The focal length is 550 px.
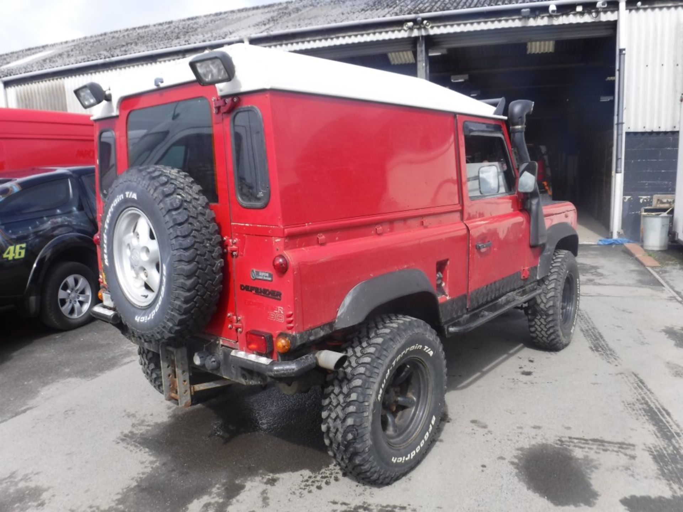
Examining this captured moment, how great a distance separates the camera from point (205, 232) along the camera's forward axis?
8.64 ft

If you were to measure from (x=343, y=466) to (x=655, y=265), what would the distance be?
7.85 m

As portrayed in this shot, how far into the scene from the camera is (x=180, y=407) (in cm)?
405

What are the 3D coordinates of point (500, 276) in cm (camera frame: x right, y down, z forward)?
(120, 16, 414)

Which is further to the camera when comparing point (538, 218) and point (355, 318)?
point (538, 218)

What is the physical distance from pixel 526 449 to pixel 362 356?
4.40 feet

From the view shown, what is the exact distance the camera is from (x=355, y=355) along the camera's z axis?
2869 mm

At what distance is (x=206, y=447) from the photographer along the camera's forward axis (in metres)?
3.53

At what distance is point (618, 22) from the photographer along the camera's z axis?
1059 cm

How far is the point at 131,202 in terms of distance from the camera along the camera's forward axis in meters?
2.78

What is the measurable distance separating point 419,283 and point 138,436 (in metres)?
2.18

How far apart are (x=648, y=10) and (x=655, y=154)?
2.77 m

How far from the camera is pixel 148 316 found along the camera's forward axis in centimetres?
275

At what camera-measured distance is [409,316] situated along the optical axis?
3232 millimetres

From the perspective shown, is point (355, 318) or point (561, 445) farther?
point (561, 445)

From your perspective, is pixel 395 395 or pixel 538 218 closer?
pixel 395 395

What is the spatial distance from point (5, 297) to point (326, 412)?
13.7ft

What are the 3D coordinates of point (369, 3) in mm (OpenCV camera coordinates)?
(702, -6356, 13742)

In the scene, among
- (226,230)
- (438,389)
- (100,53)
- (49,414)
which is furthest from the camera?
(100,53)

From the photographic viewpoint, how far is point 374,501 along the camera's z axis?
2910 millimetres

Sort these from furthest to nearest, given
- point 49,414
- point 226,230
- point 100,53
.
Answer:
point 100,53 → point 49,414 → point 226,230

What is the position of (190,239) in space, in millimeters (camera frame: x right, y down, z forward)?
(-708, -76, 2568)

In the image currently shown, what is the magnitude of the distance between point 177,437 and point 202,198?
1835mm
